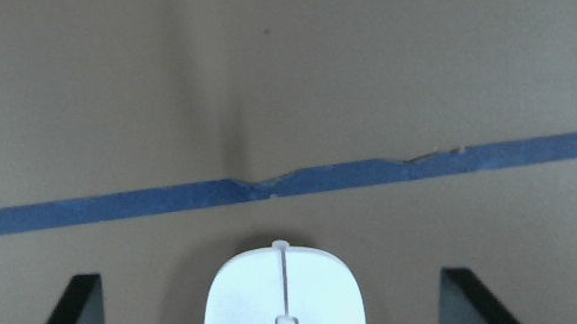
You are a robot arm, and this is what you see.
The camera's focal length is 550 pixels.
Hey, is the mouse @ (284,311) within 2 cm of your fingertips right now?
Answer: No.
